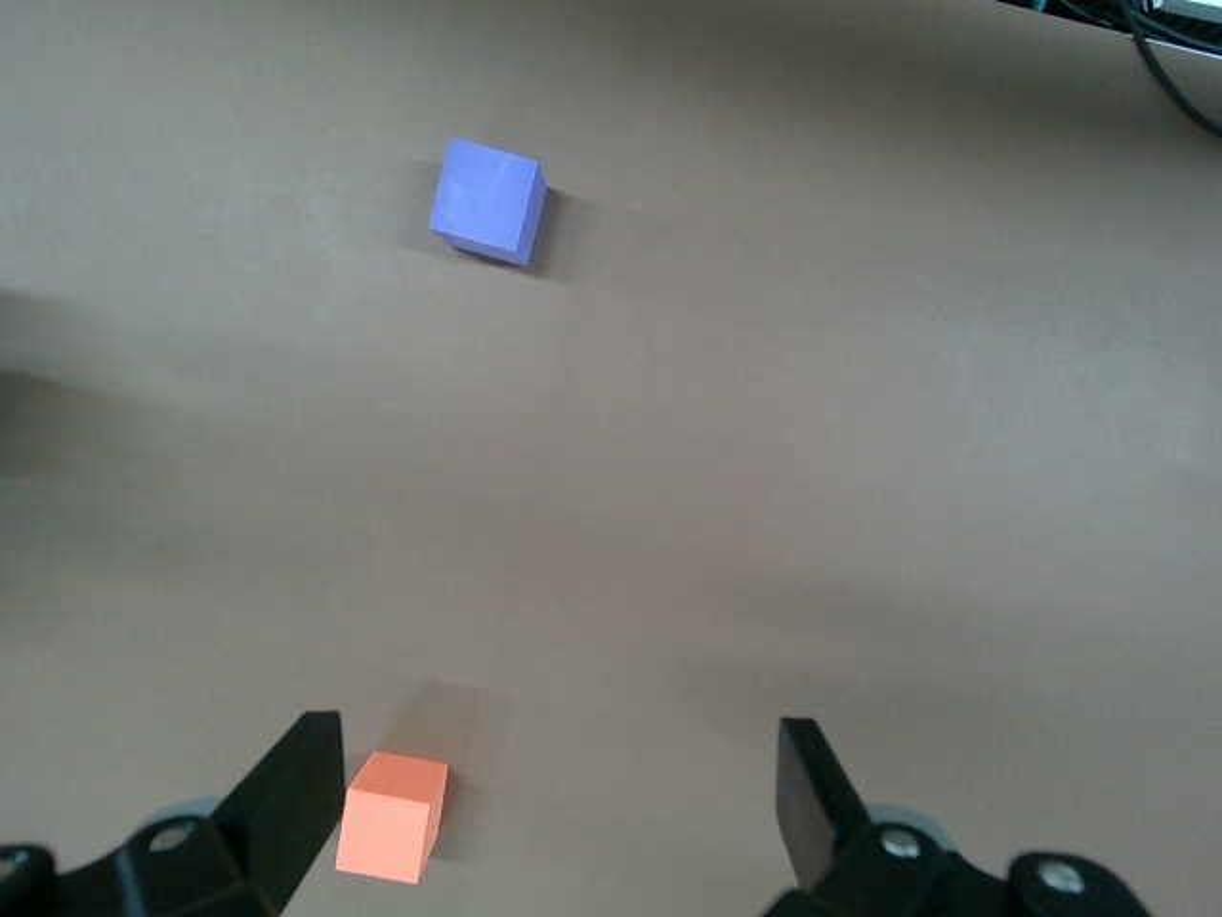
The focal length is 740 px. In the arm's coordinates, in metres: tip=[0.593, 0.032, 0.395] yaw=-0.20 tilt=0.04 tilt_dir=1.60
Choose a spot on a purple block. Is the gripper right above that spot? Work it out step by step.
Purple block: pixel (487, 199)
Going straight down, the gripper lands at: (601, 498)
Error right in the image: about -0.069 m
Error up in the image: about 0.204 m
Image right, in the arm's axes = (cos(yaw), sin(yaw)) = (cos(-0.20), sin(-0.20)) = (0.980, -0.199)
Image up, in the arm's axes = (-sin(yaw), cos(yaw)) = (0.199, 0.980)
Move = error right * image right + error up * image up = -0.069 * (0.980, -0.199) + 0.204 * (0.199, 0.980) = (-0.027, 0.214) m
Target = tip + move = (0.593, 0.032) + (-0.027, 0.214) = (0.566, 0.246) m
Length of the move = sqrt((-0.027)^2 + 0.214^2) = 0.216 m
Lined up (within 0.02 m)? 0.216 >= 0.02, so no
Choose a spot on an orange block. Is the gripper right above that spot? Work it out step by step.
Orange block: pixel (392, 818)
Going straight down, the gripper lands at: (601, 498)
Error right in the image: about -0.153 m
Error up in the image: about -0.223 m
Image right, in the arm's axes = (cos(yaw), sin(yaw)) = (cos(-0.20), sin(-0.20)) = (0.980, -0.199)
Image up, in the arm's axes = (-sin(yaw), cos(yaw)) = (0.199, 0.980)
Move = error right * image right + error up * image up = -0.153 * (0.980, -0.199) + (-0.223) * (0.199, 0.980) = (-0.194, -0.188) m
Target = tip + move = (0.593, 0.032) + (-0.194, -0.188) = (0.399, -0.156) m
Length of the move = sqrt((-0.194)^2 + (-0.188)^2) = 0.270 m
Lined up (within 0.02 m)? 0.270 >= 0.02, so no
